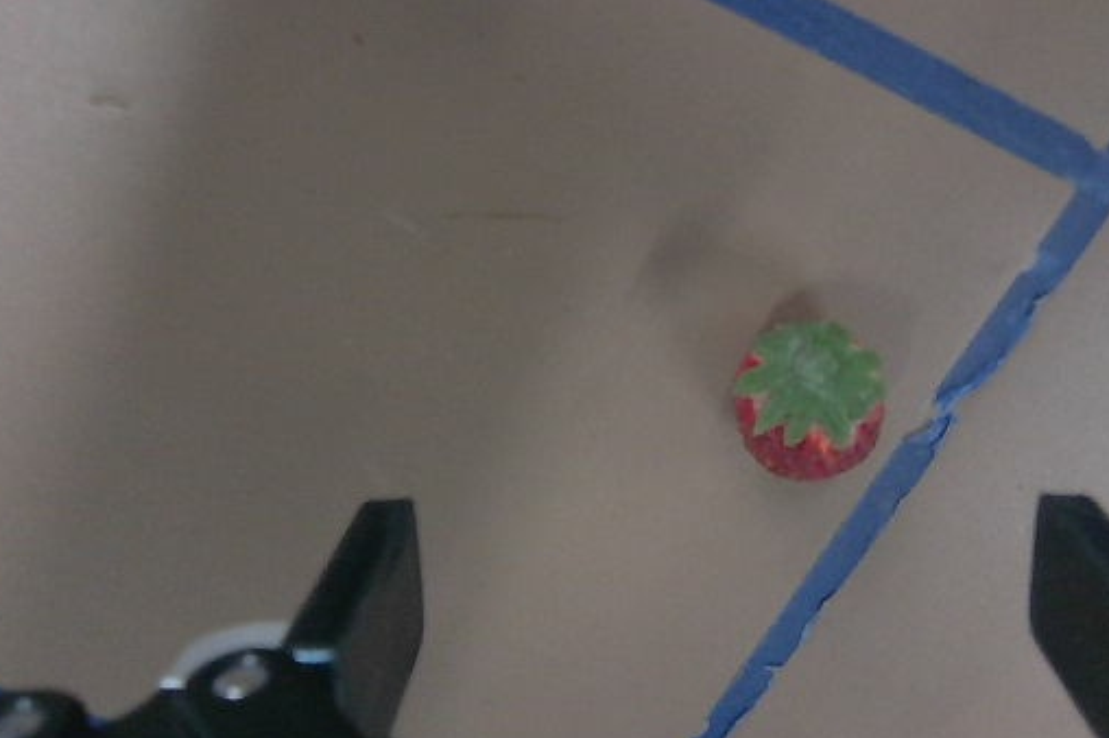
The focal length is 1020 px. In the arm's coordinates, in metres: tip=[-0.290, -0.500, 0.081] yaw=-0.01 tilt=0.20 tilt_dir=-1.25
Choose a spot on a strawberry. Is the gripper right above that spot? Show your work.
Strawberry: pixel (808, 387)
Going straight down, the gripper lands at: (686, 331)
Error right in the picture ≈ 0.022 m
Error up in the picture ≈ -0.001 m
Picture right, in the arm's axes = (cos(yaw), sin(yaw)) = (cos(-0.01), sin(-0.01)) = (1.000, -0.010)
Picture up, in the arm's axes = (-sin(yaw), cos(yaw)) = (0.010, 1.000)
Move = error right · picture right + error up · picture up = 0.022 · (1.000, -0.010) + (-0.001) · (0.010, 1.000) = (0.022, -0.001) m
Goal = tip + move = (-0.290, -0.500) + (0.022, -0.001) = (-0.268, -0.501) m
Length of the move = √(0.022² + (-0.001)²) = 0.022 m
Lined up (within 0.02 m)? 0.022 ≥ 0.02, so no
